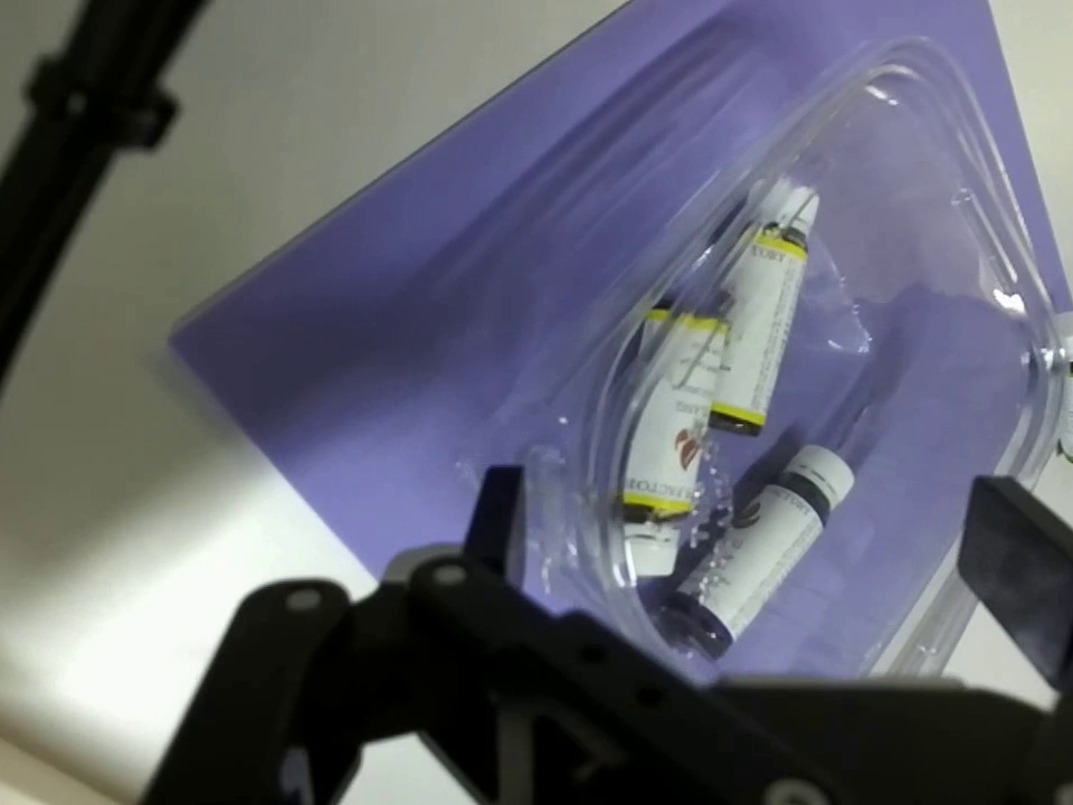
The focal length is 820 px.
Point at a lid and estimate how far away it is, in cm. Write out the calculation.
Pixel: (817, 465)
Opposite edges: (798, 453), (848, 491)
Size in pixels = sqrt((848 - 798)^2 + (491 - 453)^2) = 63 px
Actual size: about 2.2 cm
Depth = focal length * actual size / size in pixels = 820 * 2.2 / 63 = 28.6 cm
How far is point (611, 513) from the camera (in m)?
0.237
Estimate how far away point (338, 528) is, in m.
0.210
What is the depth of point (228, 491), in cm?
19.4
